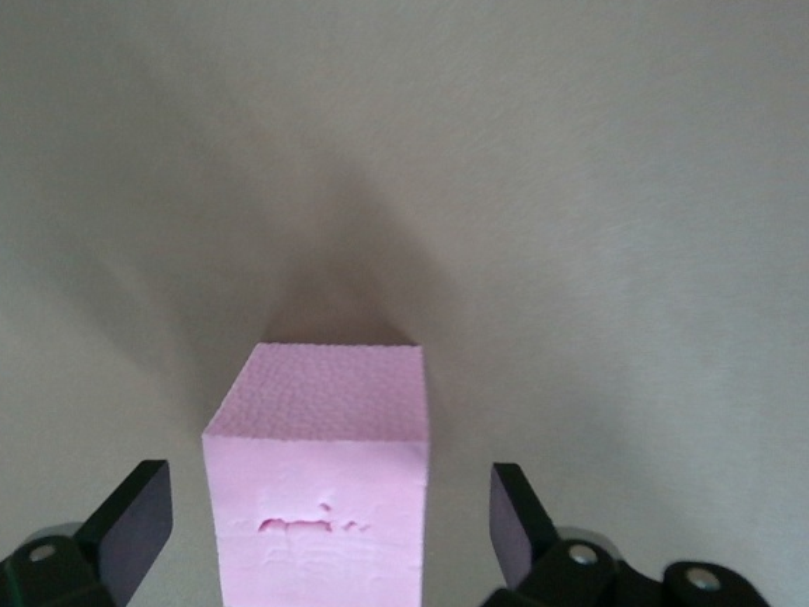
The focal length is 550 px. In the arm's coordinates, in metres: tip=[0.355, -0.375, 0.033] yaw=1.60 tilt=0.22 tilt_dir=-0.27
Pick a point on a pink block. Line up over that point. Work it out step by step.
Pink block: at (320, 478)
Going straight down, the gripper lands at: (330, 493)
Error right in the image ≈ 0.001 m
Error up in the image ≈ 0.018 m
Image right, in the arm's axes = (cos(yaw), sin(yaw)) = (cos(1.60), sin(1.60)) = (-0.029, 1.000)
Image up, in the arm's axes = (-sin(yaw), cos(yaw)) = (-1.000, -0.029)
Move = error right × image right + error up × image up = 0.001 × (-0.029, 1.000) + 0.018 × (-1.000, -0.029) = (-0.018, 0.000) m
Goal = tip + move = (0.355, -0.375) + (-0.018, 0.000) = (0.337, -0.375) m
Distance to move = √((-0.018)² + 0.000²) = 0.018 m
Lined up before the move (within 0.02 m)? 0.018 < 0.02, so yes
